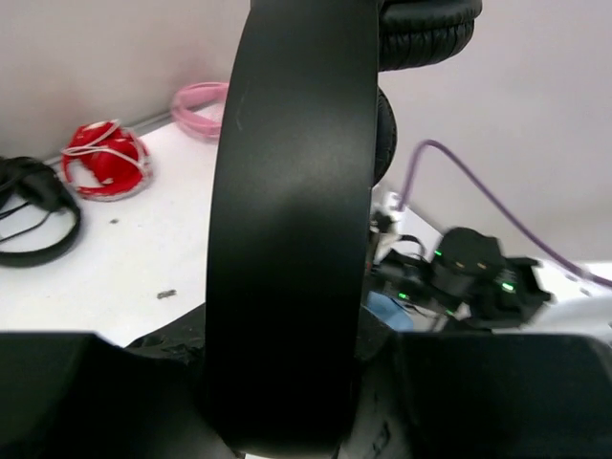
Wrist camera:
Prompt: Quick one: depth of point (x=602, y=242)?
Response: about 69.3 cm

Prompt: Camera distance of point (x=27, y=124)?
Response: about 62.0 cm

Prompt: Guess how far point (x=128, y=116) is from the lens.
Response: about 77.9 cm

Prompt: Work out how far point (x=602, y=242) is from point (x=598, y=214).
Response: about 6.0 cm

Prompt: checking depth order, point (x=596, y=74) or point (x=598, y=214) nearer the camera?
Response: point (x=596, y=74)

Prompt: Tell me the distance from the camera to point (x=560, y=82).
Response: about 60.2 cm

Prompt: distance point (x=560, y=82) and point (x=132, y=287)
Response: about 76.7 cm

Prompt: What's the z-distance of point (x=132, y=287) from the camera?
Response: about 60.0 cm

